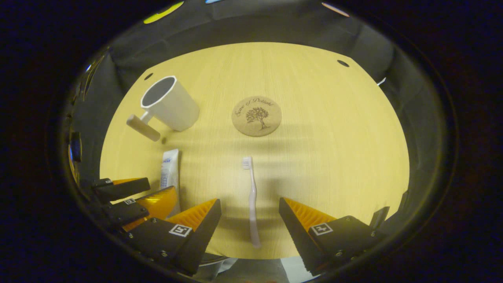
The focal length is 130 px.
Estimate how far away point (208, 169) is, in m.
0.21
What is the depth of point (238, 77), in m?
0.30
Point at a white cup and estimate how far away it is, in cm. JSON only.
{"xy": [168, 104], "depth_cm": 16.2}
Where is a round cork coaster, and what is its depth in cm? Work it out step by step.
Location: (256, 116)
Edges: (231, 116), (281, 116)
Size in pixels = 281 - 231 = 50 px
True size ~ 9.5 cm
Depth = focal length * true size / size in pixels = 130 * 9.5 / 50 = 24.7 cm
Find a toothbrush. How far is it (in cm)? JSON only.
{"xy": [246, 159], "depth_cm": 20.8}
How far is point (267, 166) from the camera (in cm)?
20.1
